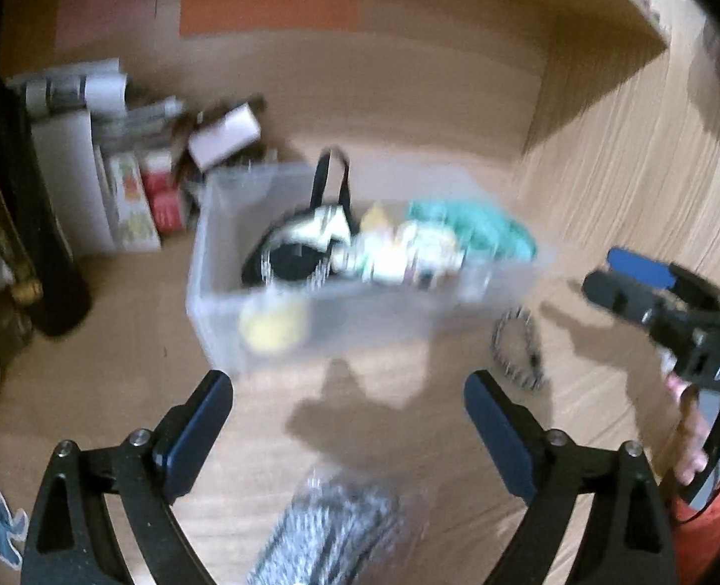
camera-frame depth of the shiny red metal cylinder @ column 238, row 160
Not in the image

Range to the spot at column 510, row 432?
7.2 centimetres

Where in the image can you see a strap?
column 320, row 184

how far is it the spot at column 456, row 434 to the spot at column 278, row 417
10.7 centimetres

